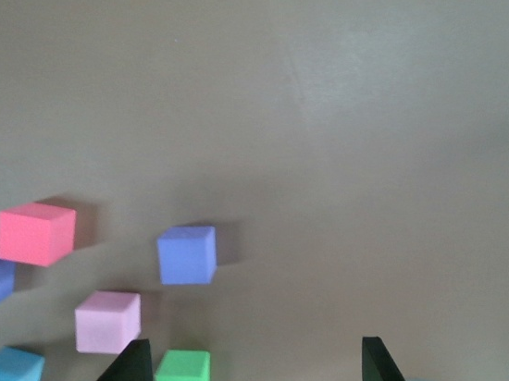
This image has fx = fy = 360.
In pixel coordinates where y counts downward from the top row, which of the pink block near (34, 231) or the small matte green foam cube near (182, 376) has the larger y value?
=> the small matte green foam cube
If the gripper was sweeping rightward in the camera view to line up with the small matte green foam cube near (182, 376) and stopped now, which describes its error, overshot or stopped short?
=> overshot
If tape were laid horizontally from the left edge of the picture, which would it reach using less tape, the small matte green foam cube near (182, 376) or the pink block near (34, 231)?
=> the pink block
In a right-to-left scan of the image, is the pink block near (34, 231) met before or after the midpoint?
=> after
